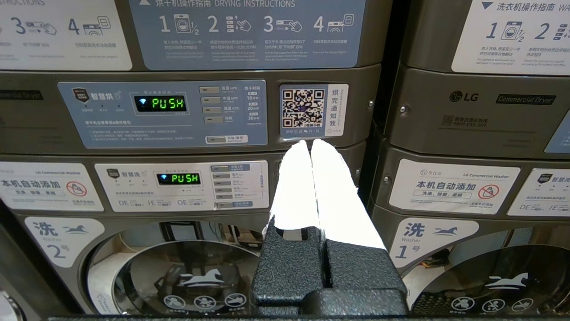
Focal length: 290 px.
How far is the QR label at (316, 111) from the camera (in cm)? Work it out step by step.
Real size ≈ 10.0 cm
Opposite edges: (280, 112), (345, 111)
Size in pixels = √((345 - 280)² + (112 - 111)²) = 65 px
Depth = focal length · real size / size in pixels = 290 · 10.0 / 65 = 44.6 cm
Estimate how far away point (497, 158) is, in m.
0.47
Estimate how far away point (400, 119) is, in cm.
46.2
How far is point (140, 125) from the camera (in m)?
0.43
